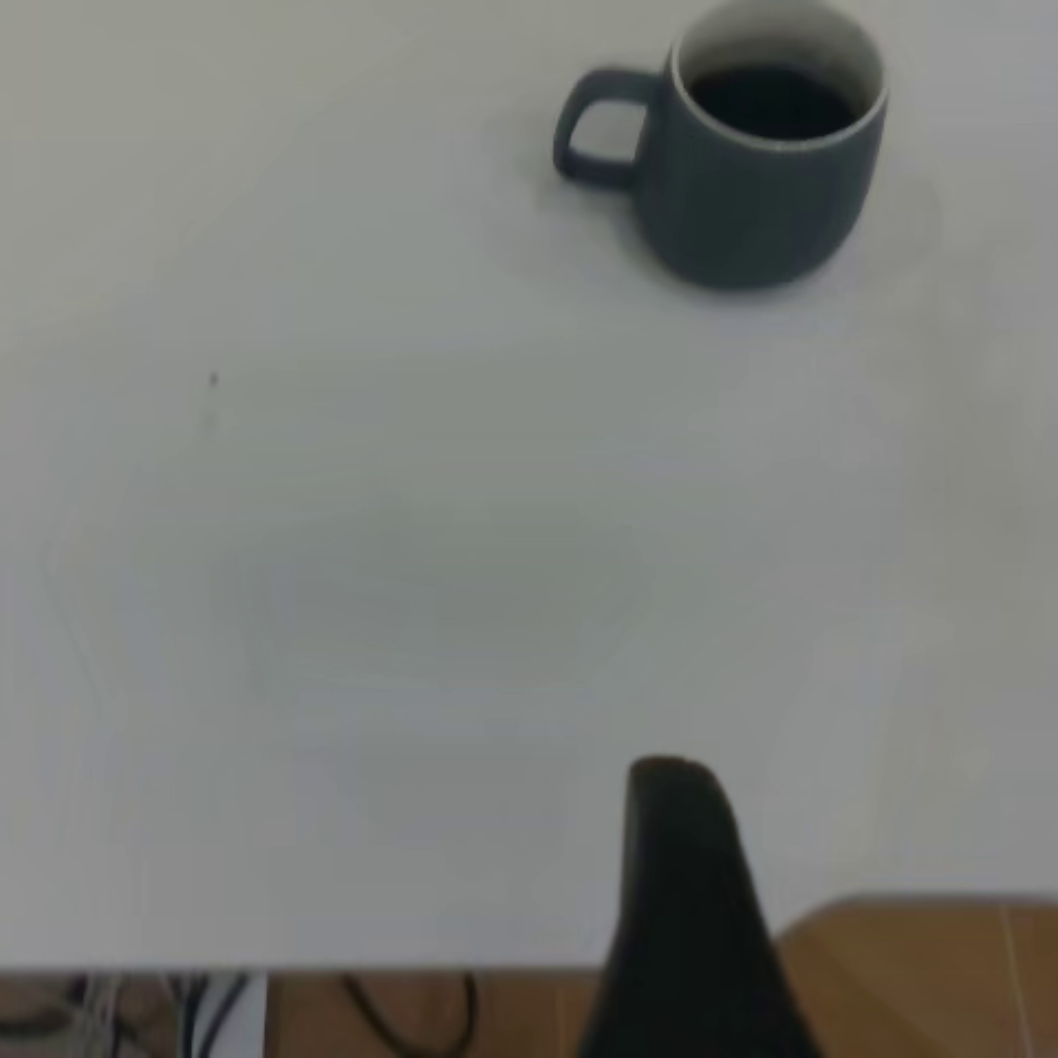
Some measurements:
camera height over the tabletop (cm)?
46.4 centimetres.
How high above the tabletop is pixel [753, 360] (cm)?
0.0 centimetres.
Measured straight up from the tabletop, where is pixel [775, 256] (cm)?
2.4 centimetres.
